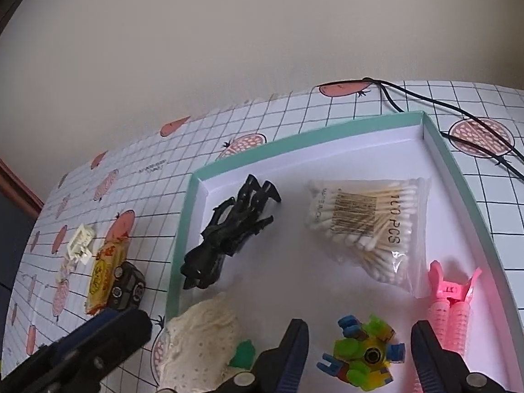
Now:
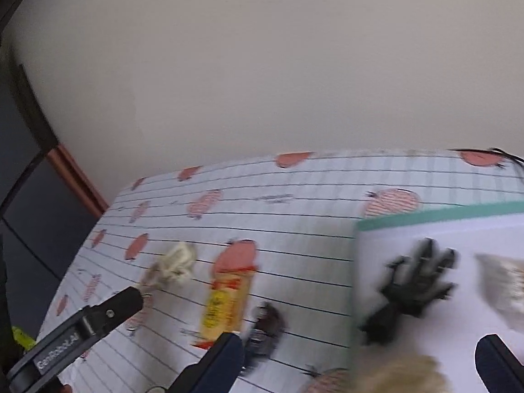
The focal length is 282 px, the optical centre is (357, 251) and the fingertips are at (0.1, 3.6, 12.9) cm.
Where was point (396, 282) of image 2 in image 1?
[217, 223]
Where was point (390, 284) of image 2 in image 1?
[210, 226]
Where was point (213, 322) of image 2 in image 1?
[95, 289]
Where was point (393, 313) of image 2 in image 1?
[209, 254]
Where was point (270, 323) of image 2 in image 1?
[125, 280]
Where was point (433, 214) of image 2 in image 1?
[267, 149]
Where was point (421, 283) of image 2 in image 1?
[237, 221]
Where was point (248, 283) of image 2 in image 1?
[123, 249]
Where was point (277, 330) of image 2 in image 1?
[134, 286]
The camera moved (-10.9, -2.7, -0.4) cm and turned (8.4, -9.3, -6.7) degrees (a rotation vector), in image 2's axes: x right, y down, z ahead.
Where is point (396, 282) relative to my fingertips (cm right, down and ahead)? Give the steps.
In image 1: (217, 223)
Lens distortion: too large to triangulate
Estimated depth ~ 23.1 cm
Right of the camera = (x - centre x) * depth / focal length = (396 - 357) * 23.1 / 282 = 3.2 cm
Down from the camera = (y - centre y) * depth / focal length = (282 - 251) * 23.1 / 282 = 2.5 cm
From the fingertips = (right, down, depth) - fingertips = (3.2, 2.5, 23.1) - (0.1, 3.6, 12.9) = (3.1, -1.1, 10.2) cm
Is that point where the fingertips would close? no
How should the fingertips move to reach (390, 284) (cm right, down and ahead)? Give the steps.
In image 1: (210, 226)
Lens distortion: too large to triangulate
Estimated depth ~ 22.9 cm
Right of the camera = (x - centre x) * depth / focal length = (390 - 357) * 22.9 / 282 = 2.7 cm
Down from the camera = (y - centre y) * depth / focal length = (284 - 251) * 22.9 / 282 = 2.7 cm
From the fingertips = (right, down, depth) - fingertips = (2.7, 2.7, 22.9) - (0.1, 3.6, 12.9) = (2.6, -0.9, 10.0) cm
Is that point where the fingertips would close? no
